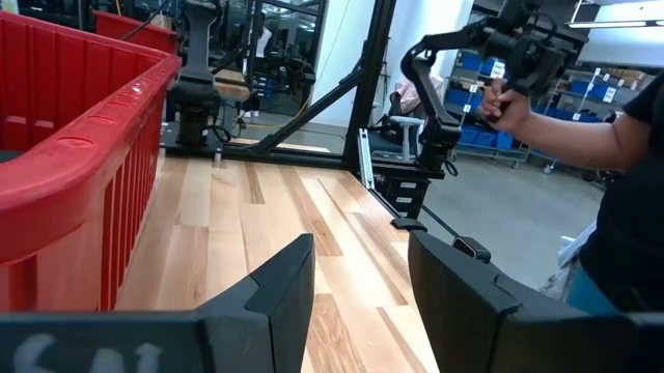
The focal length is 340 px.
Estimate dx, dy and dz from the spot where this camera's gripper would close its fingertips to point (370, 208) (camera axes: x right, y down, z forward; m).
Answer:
(0.059, 0.017, 0.538)

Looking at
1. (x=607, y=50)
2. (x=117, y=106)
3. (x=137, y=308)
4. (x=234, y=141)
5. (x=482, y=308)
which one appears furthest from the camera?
(x=607, y=50)

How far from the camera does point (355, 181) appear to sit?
0.776 m

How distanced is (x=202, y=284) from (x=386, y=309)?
0.204 meters

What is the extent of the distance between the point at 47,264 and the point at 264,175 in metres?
0.586

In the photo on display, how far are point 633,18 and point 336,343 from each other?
20.716 ft

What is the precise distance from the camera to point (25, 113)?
0.497 metres

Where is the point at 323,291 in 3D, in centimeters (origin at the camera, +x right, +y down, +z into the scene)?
(-1.3, 11.8, 38.9)

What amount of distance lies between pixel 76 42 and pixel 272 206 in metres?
0.372

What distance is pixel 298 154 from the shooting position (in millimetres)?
849

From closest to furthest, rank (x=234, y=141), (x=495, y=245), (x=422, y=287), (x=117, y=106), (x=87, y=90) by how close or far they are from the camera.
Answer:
(x=422, y=287)
(x=117, y=106)
(x=87, y=90)
(x=234, y=141)
(x=495, y=245)

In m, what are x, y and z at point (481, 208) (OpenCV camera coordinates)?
(1.547, 0.197, 3.521)

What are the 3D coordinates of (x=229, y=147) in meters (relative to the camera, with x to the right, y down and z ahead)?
(-0.238, -0.096, 0.763)

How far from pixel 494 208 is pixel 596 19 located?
3.540 metres

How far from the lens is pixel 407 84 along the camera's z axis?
10.280ft

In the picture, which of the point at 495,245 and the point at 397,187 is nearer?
the point at 397,187

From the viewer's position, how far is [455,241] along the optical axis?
47.4 centimetres

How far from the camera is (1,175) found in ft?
0.248

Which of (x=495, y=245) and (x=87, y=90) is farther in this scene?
(x=495, y=245)

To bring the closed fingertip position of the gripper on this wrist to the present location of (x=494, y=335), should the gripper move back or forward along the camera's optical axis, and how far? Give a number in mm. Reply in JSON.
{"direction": "back", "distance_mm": 49}

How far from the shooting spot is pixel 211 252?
0.415 meters

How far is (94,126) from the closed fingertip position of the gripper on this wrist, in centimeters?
10.3

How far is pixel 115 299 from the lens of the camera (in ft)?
0.924

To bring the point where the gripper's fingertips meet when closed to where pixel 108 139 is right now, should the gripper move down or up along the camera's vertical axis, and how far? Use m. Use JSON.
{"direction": "up", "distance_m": 0.036}

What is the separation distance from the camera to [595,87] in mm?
4806

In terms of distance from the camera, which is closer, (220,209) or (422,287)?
(422,287)

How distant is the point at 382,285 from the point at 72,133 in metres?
0.374
